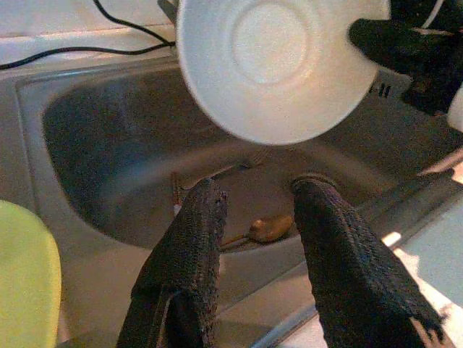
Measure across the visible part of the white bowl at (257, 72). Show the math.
True size ≈ 15.9 cm
Edge pixels: (182, 72), (376, 72)
Size in the image = 376 − 182 = 194 px
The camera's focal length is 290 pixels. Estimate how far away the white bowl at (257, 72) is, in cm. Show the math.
Distance = focal length × true size ÷ size in the image = 290 × 15.9 ÷ 194 = 23.8 cm
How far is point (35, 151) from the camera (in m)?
0.24
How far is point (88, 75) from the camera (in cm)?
38.9
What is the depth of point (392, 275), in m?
0.06
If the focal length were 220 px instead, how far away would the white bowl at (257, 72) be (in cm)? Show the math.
Distance = focal length × true size ÷ size in the image = 220 × 15.9 ÷ 194 = 18.0 cm
